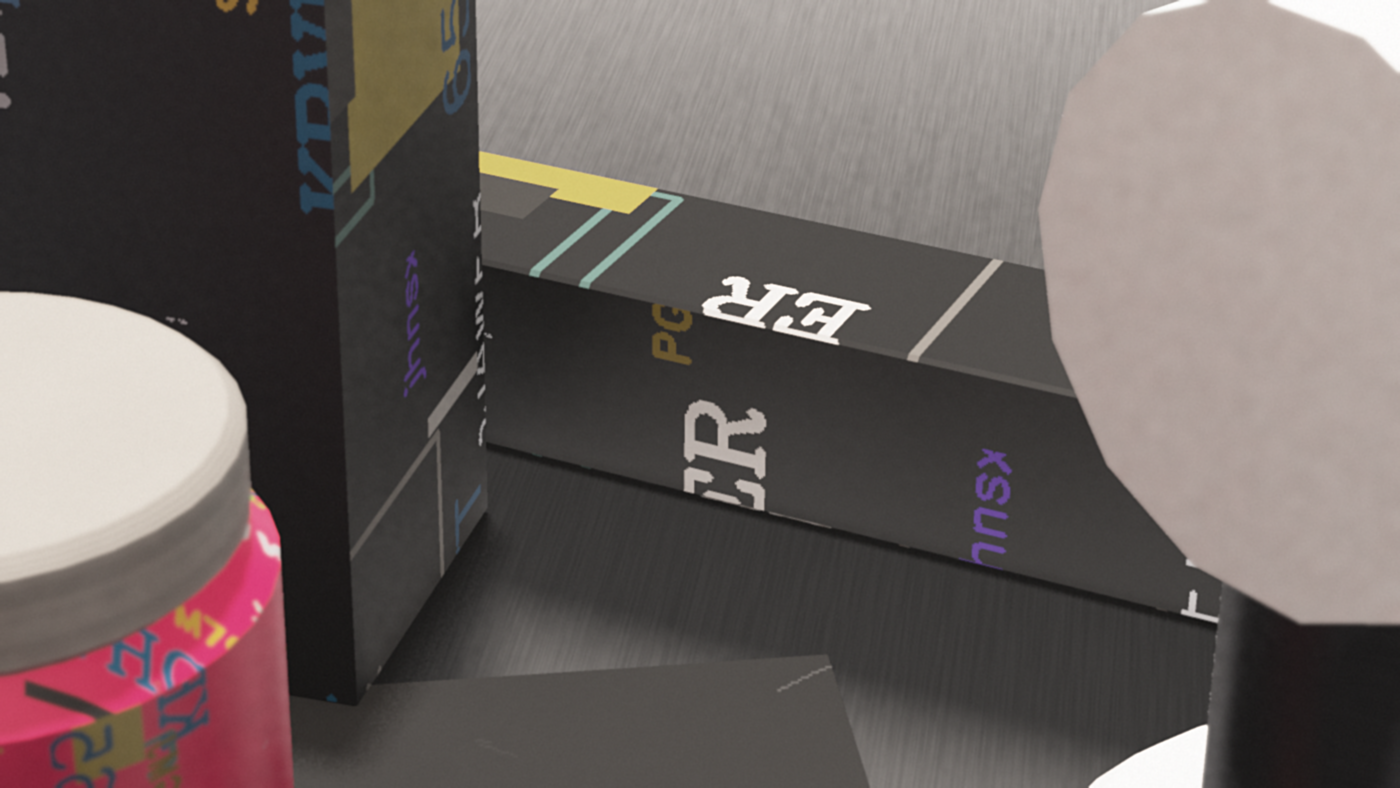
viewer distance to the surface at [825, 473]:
56 centimetres
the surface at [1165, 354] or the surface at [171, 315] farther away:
the surface at [171, 315]
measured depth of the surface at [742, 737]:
50 centimetres
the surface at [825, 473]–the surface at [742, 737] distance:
7 centimetres
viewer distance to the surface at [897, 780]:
50 centimetres
